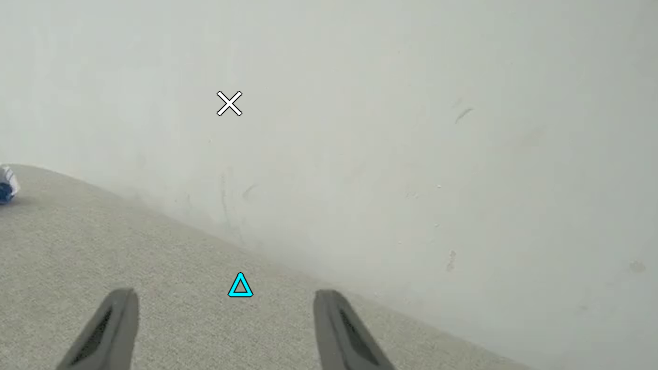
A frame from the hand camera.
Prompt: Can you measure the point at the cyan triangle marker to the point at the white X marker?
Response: Estimated: 24.7 centimetres.

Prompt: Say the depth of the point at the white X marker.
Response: 50.9 centimetres.

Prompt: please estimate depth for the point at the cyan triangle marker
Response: Roughly 32.7 centimetres.

